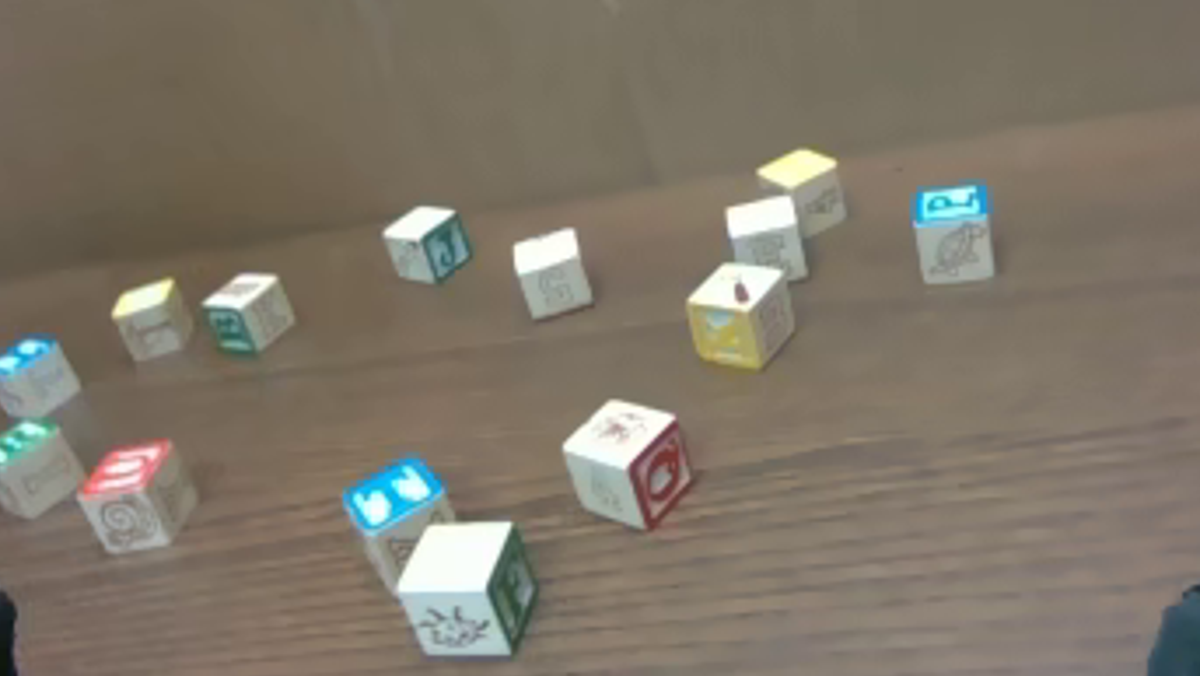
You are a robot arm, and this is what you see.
To make the yellow cube at (736, 309)'s bounding box enclose the white cube at (470, 583) as well, do you extend it on the left or right side? -> left
Looking from the camera, should the label 'the yellow cube at (736, 309) is on the right of the white cube at (470, 583)' be rejected? -> no
